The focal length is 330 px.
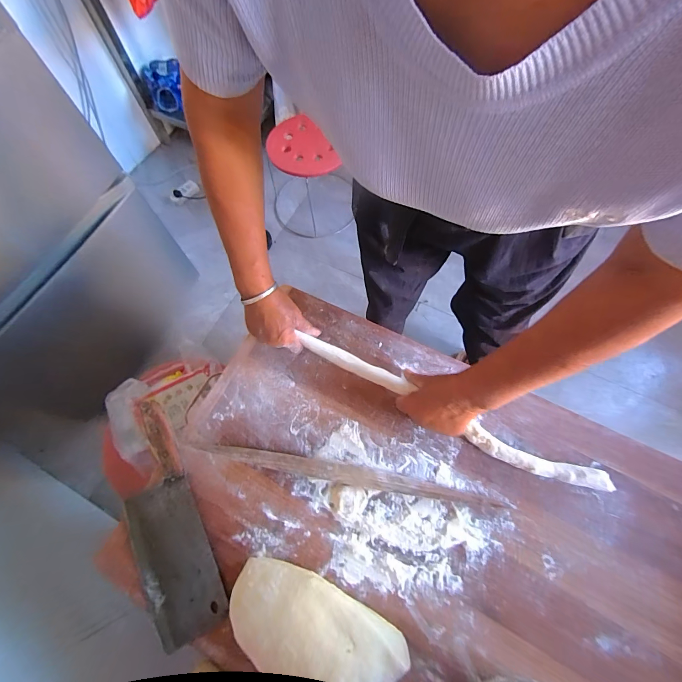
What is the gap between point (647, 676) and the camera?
373 mm

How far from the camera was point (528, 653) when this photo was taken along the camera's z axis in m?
0.386

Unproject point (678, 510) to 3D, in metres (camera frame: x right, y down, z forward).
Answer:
(0.435, 0.219, 0.431)

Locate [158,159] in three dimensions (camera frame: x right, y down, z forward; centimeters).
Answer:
(-82.2, -81.8, 150.5)

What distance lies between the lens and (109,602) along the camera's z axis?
100.8 centimetres

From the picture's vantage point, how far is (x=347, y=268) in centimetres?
130.6

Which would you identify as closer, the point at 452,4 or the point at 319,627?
the point at 452,4

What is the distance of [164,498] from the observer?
0.456 metres

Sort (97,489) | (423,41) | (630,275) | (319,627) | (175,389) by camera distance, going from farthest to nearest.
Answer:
(97,489) > (175,389) > (319,627) > (630,275) > (423,41)

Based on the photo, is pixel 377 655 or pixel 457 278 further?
pixel 457 278

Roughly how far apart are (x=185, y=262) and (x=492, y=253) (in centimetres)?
106.6

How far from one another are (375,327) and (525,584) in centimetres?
38.8

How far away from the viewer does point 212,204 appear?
40.4 centimetres

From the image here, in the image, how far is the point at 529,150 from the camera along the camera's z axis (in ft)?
0.665

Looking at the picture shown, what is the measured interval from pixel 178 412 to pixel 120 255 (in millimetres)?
623

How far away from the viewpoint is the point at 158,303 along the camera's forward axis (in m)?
1.115

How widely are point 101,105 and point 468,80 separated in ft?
5.334

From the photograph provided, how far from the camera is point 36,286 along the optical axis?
2.434 ft

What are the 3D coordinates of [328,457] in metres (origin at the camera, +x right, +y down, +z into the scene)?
(-0.017, 0.165, 0.475)

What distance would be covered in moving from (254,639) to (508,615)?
29.8 centimetres

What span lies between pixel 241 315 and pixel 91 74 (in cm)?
99.2

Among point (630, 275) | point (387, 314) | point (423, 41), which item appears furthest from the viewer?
point (387, 314)
